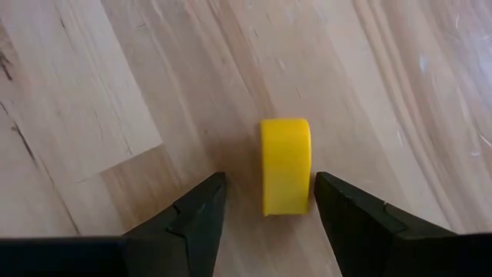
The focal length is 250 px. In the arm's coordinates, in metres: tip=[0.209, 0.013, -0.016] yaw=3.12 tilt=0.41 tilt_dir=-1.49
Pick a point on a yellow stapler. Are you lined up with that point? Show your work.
Yellow stapler: pixel (286, 166)
Spot straight below the gripper: (275, 180)
Gap right in the image ≈ 0.003 m
Gap up in the image ≈ 0.007 m
Image right, in the arm's axes = (cos(yaw), sin(yaw)) = (cos(3.12), sin(3.12)) = (-1.000, 0.022)
Image up, in the arm's axes = (-sin(yaw), cos(yaw)) = (-0.022, -1.000)
Move = gap right × image right + gap up × image up = 0.003 × (-1.000, 0.022) + 0.007 × (-0.022, -1.000) = (-0.003, -0.007) m
Goal = tip + move = (0.209, 0.013) + (-0.003, -0.007) = (0.206, 0.006) m
Length of the move = √((-0.003)² + (-0.007)²) = 0.008 m
Lined up (within 0.02 m)? 0.008 < 0.02, so yes
